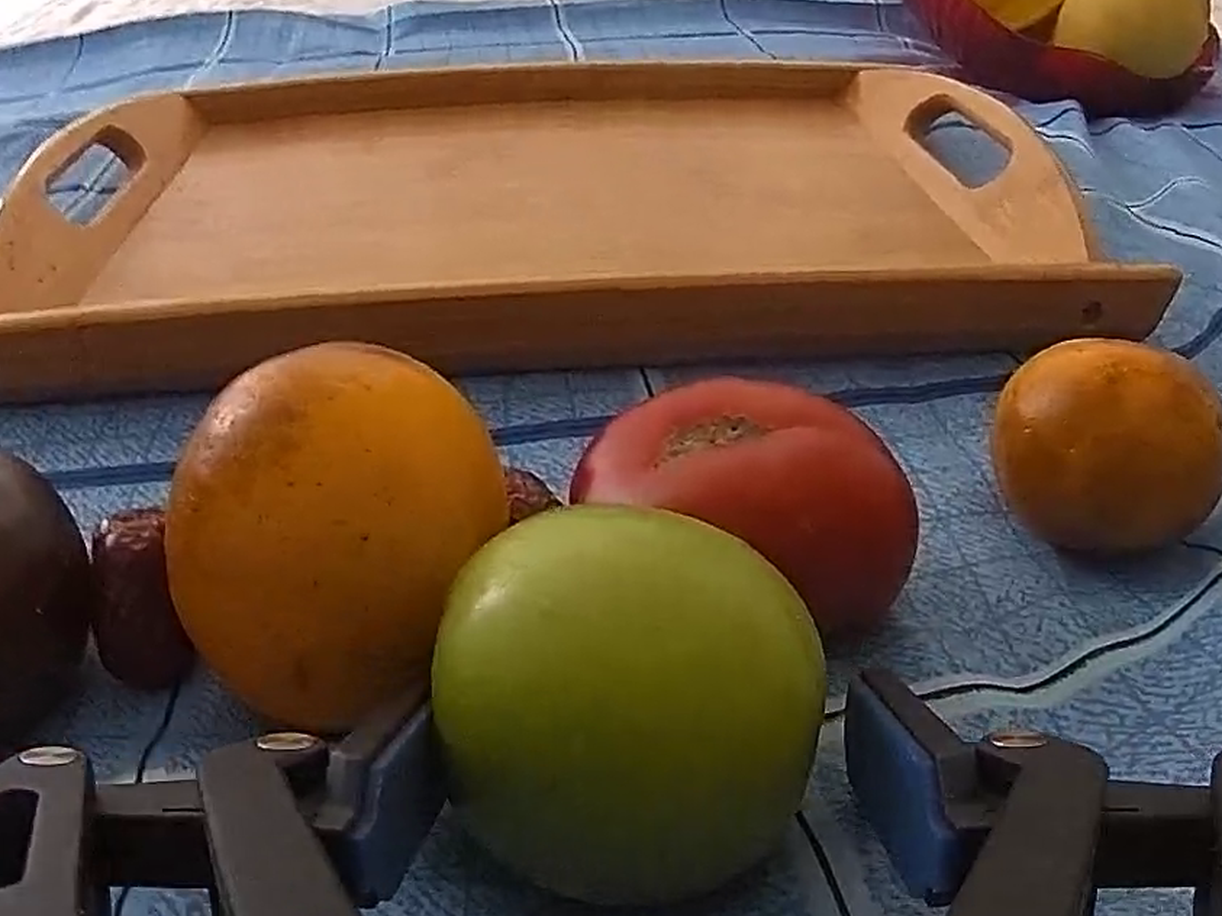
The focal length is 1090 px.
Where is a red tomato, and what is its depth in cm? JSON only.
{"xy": [755, 487], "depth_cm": 18.9}
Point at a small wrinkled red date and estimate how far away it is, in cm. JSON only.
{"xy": [134, 596], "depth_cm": 17.5}
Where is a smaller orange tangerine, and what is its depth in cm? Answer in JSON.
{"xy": [1111, 444], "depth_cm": 20.2}
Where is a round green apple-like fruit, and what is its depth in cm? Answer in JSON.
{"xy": [622, 697], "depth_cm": 13.4}
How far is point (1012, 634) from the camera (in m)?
0.20
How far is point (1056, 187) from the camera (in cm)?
33.8
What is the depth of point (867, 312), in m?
0.29
